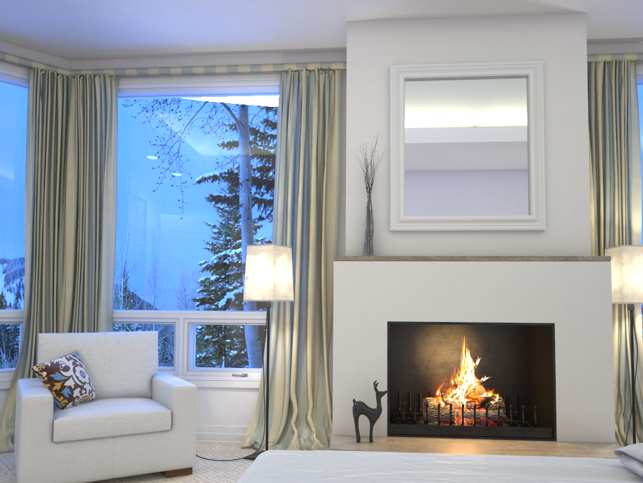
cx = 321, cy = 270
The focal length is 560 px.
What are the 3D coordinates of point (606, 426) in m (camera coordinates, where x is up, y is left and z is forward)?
(-0.80, -1.47, 2.86)

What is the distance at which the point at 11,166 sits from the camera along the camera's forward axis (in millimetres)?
3566

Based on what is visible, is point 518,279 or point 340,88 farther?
point 340,88

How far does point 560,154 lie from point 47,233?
125 inches

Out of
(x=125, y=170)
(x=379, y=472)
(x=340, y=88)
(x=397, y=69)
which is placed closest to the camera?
(x=379, y=472)

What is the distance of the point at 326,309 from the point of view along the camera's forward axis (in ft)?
11.3

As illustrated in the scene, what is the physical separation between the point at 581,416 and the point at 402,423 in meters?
0.92

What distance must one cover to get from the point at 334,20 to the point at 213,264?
167 centimetres

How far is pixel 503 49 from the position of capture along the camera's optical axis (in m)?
3.13

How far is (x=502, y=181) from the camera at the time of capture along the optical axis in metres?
3.07

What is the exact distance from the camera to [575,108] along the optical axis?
307cm

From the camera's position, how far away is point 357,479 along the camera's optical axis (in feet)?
3.71

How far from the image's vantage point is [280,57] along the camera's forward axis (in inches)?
143

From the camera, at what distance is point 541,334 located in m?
3.12

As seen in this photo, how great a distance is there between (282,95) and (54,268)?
185 centimetres

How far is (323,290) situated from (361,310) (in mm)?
469

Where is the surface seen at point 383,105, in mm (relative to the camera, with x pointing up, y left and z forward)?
(940, -352, 3165)

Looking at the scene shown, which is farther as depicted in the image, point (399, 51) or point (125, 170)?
point (125, 170)

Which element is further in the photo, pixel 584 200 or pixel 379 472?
pixel 584 200

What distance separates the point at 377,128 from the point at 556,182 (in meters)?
1.03

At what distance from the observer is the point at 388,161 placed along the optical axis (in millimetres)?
3145

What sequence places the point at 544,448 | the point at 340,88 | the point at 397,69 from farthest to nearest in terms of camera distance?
the point at 340,88
the point at 397,69
the point at 544,448

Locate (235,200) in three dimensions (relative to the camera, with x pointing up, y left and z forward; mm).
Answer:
(470, 572, 3684)
